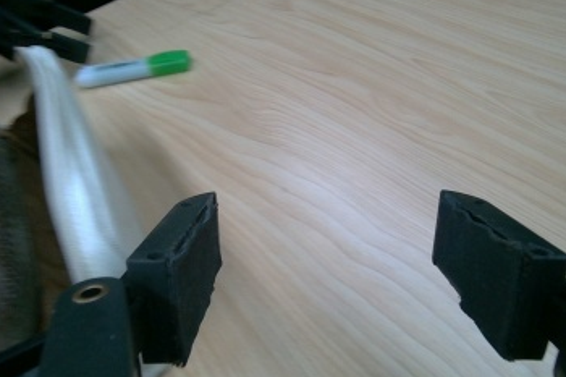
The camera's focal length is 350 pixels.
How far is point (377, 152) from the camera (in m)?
0.262
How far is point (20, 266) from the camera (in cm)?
17.8
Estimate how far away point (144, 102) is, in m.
0.340
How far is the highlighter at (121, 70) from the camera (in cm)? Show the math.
Actual size ≈ 12.3 cm
Opposite edges: (74, 79), (189, 59)
Size in pixels = √((189 - 74)² + (79 - 59)²) = 117 px
Distance = focal length × actual size / size in pixels = 350 × 12.3 / 117 = 36.8 cm
